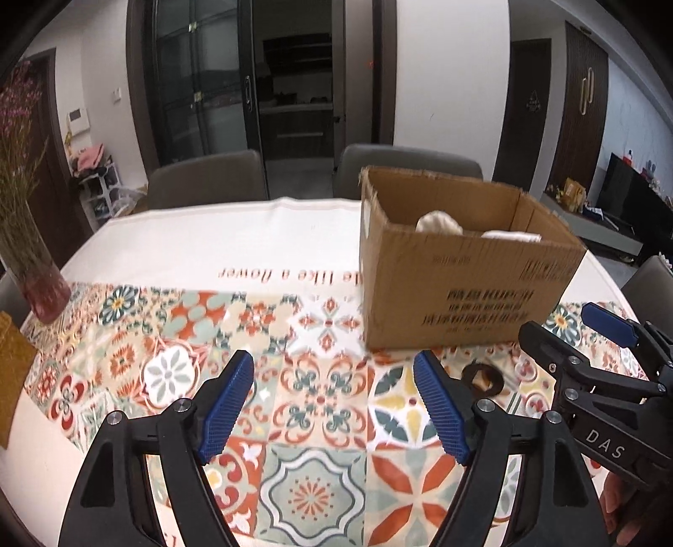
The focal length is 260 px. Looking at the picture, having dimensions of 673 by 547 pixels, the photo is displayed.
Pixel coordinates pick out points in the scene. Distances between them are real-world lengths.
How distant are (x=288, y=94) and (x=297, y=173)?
126.7 cm

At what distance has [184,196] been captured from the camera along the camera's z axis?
582 mm

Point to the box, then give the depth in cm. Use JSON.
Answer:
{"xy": [463, 290], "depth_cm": 20.8}

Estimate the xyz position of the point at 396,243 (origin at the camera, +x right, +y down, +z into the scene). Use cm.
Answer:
(4.5, -3.0, 18.0)

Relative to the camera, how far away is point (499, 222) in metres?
0.311

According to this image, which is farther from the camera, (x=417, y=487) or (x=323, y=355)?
(x=323, y=355)

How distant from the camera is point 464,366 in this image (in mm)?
258

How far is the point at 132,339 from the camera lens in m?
0.282

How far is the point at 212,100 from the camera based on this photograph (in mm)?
1089

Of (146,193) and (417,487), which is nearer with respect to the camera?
(417,487)

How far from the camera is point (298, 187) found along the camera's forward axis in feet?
7.955

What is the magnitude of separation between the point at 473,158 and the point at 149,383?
1.538 metres

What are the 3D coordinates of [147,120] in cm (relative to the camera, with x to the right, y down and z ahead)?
(-121.0, -108.0, 108.5)

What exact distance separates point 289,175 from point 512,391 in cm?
292.3

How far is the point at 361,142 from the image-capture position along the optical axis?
1321mm

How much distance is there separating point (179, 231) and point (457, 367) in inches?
22.64

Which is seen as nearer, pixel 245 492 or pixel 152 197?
pixel 245 492

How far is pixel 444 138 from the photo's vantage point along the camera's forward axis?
1.078 meters
